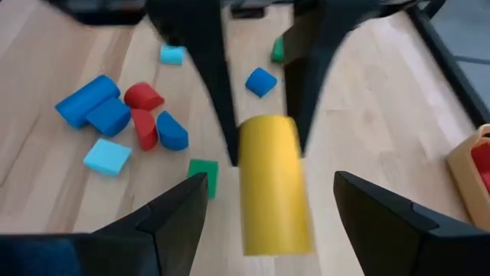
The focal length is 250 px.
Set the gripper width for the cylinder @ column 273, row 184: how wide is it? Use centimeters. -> 2.8 cm.
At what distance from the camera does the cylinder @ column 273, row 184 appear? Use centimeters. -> 10.4 cm.
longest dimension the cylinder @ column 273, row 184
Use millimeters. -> 60 mm.
